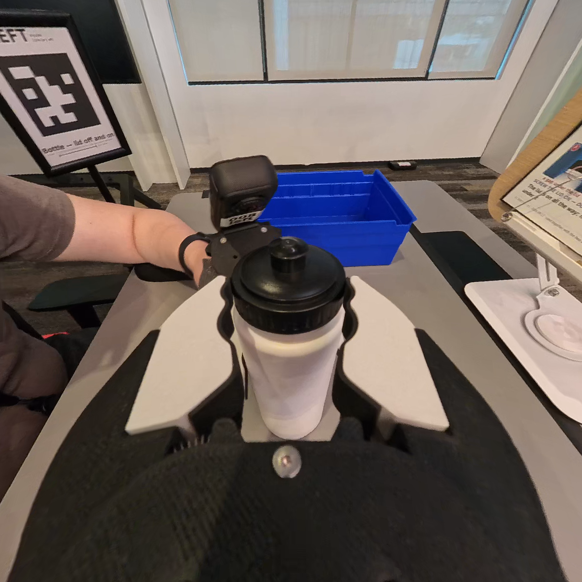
Distance of the lid at (x=288, y=292) from the lens? Round it. Answer: 5 inches
the easel at (x=53, y=94) or the instruction board at (x=551, y=195) nearer to camera Answer: the instruction board
Is the bottle at (x=289, y=378) more remote from the camera than pixel (x=523, y=432)? True or false? Answer: false
Depth check: is pixel (x=494, y=83) in front of pixel (x=483, y=160) from the camera's point of view? True or false? Answer: true
The lid at (x=288, y=292) and the instruction board at (x=551, y=195): distance? Round it. Answer: 14 inches
Need depth of pixel (x=386, y=115) from the camera. Round it. Answer: 98 inches
From this vantage point, how far off is pixel (x=78, y=8)? Round it. Answer: 35 inches
